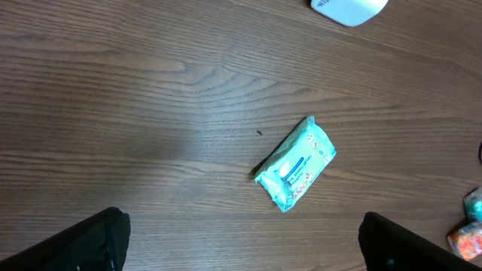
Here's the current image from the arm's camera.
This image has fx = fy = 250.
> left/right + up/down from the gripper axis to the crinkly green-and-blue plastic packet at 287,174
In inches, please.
It's 2.5 in to the right and 4.8 in down.
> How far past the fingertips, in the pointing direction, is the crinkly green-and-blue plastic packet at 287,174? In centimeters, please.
The crinkly green-and-blue plastic packet at 287,174: 20.7 cm.
